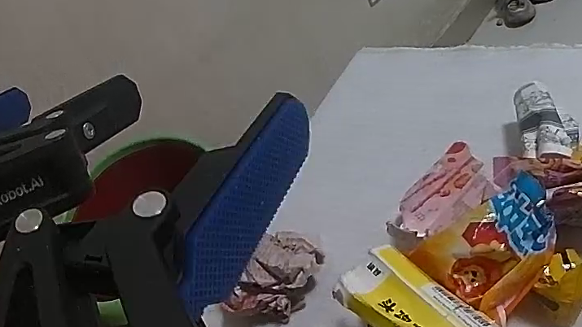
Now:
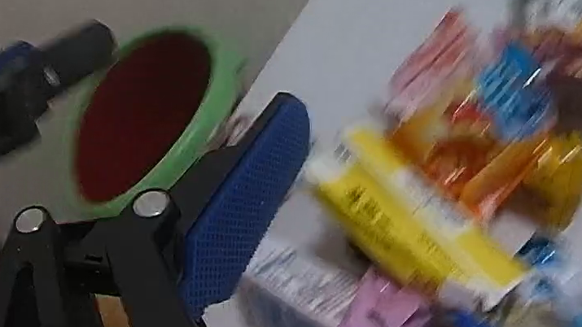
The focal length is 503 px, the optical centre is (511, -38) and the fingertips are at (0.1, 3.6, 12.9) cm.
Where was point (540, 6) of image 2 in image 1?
[538, 134]
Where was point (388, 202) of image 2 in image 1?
[420, 310]
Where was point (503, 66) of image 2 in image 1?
[515, 190]
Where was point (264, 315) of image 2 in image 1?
out of view
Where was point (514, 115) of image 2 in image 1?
[528, 232]
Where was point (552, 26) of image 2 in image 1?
[552, 151]
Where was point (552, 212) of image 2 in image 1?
[559, 314]
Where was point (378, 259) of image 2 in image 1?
out of view
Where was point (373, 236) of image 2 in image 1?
out of view
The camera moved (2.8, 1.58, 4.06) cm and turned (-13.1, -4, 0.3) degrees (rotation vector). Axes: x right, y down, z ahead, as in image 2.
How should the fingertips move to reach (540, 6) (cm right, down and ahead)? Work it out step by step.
Match in image 1: (538, 134)
Lens distortion: small
With the camera's turn undone = (538, 134) rotated by (13.1, 4, -0.3) degrees = (572, 13)
Parallax in x = 572 - 540 = 32 px
Pixels from centre = 572 - 511 = 61 px
Depth = (focal length · move right - pixels from centre · move ahead) / parallax = (503 · 2.8 - 61 · 4.06) / 32 = (1408.4 - 247.66) / 32 = 1160.74 / 32 = 36.3 cm
Right of the camera = (x - centre x) · depth / focal length = (540 - 511) · 36.3 / 503 = 2.1 cm
Down from the camera = (y - centre y) · depth / focal length = (6 - (-38)) · 36.3 / 503 = 3.2 cm
From the fingertips = (right, down, depth) - fingertips = (2.1, 3.2, 36.3) - (0.1, 3.6, 12.9) = (2.0, -0.4, 23.4) cm
Would closing now pinch that exact spot? no
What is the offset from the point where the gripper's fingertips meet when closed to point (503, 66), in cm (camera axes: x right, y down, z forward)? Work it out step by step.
Match in image 1: (515, 190)
Lens distortion: significant, but it mostly cancels in the depth
With the camera's turn undone = (515, 190) rotated by (13.1, 4, -0.3) degrees = (550, 63)
Parallax in x = 550 - 503 = 47 px
Pixels from centre = 550 - 511 = 39 px
Depth = (focal length · move right - pixels from centre · move ahead) / parallax = (503 · 2.8 - 39 · 4.06) / 47 = (1408.4 - 158.34) / 47 = 1250.06 / 47 = 26.6 cm
Right of the camera = (x - centre x) · depth / focal length = (503 - 511) · 26.6 / 503 = -0.4 cm
Down from the camera = (y - centre y) · depth / focal length = (66 - (-38)) · 26.6 / 503 = 5.5 cm
From the fingertips = (right, down, depth) - fingertips = (-0.4, 5.5, 26.6) - (0.1, 3.6, 12.9) = (-0.5, 1.9, 13.7) cm
Would closing now pinch that exact spot? no
